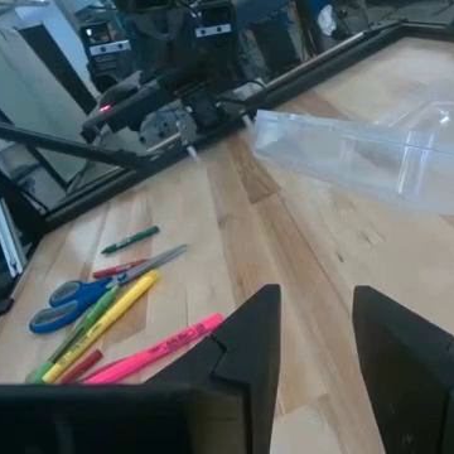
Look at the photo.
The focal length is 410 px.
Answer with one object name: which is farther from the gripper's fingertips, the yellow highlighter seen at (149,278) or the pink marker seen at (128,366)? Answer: yellow highlighter
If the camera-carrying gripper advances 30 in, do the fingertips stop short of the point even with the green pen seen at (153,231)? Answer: nope
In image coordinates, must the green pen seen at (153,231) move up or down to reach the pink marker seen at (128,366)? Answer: down
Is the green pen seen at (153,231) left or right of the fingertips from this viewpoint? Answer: left
